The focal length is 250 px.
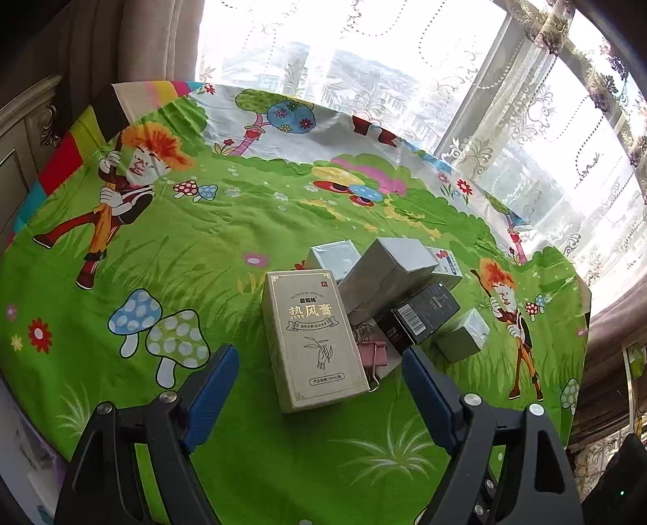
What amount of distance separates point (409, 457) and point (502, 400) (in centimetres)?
15.6

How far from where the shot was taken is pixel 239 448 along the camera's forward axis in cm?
14.4

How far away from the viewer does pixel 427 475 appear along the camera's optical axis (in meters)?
0.158

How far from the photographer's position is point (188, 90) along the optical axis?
0.312 meters

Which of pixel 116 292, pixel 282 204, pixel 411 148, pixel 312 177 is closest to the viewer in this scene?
pixel 116 292

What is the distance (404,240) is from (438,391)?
0.497 feet

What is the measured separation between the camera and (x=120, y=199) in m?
0.233

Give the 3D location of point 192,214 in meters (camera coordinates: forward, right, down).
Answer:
(0.256, -0.147, -0.076)

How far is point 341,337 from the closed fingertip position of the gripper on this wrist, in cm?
3.6

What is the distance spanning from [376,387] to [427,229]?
0.275m

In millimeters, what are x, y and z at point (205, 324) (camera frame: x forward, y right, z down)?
(190, -94, 38)

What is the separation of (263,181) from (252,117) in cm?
20.4

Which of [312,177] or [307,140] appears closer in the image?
[312,177]

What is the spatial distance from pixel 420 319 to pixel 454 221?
0.993 ft

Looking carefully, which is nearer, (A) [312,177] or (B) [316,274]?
(B) [316,274]

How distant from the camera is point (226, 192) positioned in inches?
11.45

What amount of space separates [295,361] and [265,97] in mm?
510

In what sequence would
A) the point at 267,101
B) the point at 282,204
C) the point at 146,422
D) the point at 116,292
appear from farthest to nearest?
the point at 267,101, the point at 282,204, the point at 116,292, the point at 146,422

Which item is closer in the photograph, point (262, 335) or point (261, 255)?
point (262, 335)

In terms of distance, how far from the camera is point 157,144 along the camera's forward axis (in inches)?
10.79

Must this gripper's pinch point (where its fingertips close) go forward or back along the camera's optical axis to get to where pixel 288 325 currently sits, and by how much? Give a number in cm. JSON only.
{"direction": "forward", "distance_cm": 2.7}

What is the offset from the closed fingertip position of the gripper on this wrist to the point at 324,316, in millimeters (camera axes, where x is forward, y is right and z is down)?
(38, 4, -9)

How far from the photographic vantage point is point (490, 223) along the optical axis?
44.0 cm

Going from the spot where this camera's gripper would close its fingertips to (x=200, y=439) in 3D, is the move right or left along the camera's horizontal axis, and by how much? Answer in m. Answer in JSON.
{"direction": "left", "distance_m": 0.040}

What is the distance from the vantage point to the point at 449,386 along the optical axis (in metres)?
0.077

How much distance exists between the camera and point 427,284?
245 millimetres

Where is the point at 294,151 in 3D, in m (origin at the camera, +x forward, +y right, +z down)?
(0.398, -0.043, -0.226)
